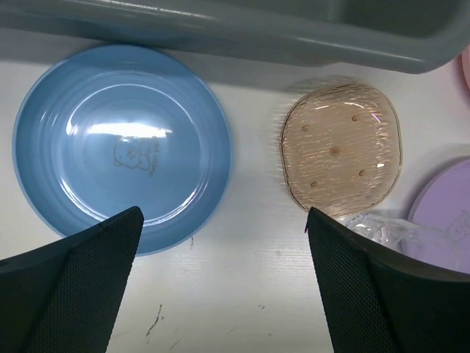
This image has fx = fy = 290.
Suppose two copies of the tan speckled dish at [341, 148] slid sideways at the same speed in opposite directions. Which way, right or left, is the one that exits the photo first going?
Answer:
right
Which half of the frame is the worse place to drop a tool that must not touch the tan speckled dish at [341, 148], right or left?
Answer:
right
